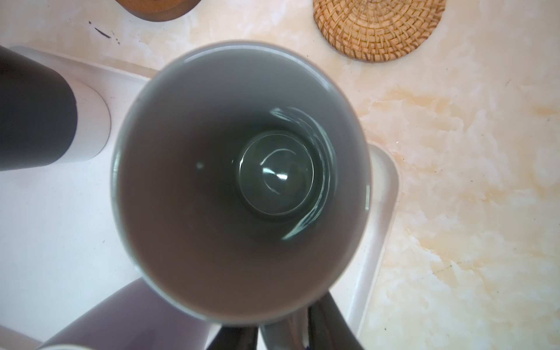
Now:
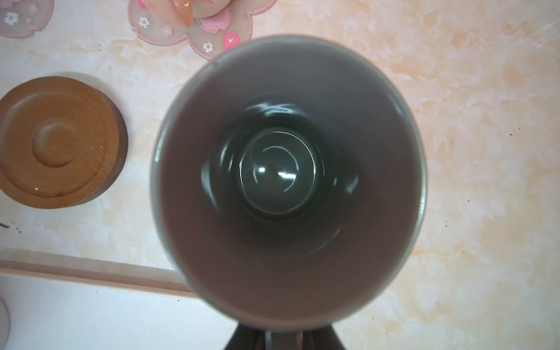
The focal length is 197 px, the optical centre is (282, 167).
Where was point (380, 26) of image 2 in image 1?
out of view
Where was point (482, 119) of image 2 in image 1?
out of view
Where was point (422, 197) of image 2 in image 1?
moved
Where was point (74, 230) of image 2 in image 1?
[164, 46]
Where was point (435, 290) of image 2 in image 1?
out of view
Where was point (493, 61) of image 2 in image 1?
out of view
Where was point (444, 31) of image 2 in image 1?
out of view
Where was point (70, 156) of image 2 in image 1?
out of view
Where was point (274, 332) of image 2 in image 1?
on the gripper
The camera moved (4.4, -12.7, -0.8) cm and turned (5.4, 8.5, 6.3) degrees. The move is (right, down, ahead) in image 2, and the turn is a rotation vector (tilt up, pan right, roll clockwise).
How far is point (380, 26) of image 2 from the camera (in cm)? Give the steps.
Match in image 1: out of view, so can't triangulate
Depth by eye ≈ 21.0 cm
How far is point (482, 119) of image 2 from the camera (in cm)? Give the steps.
Match in image 1: out of view, so can't triangulate
Depth by eye ≈ 21.3 cm
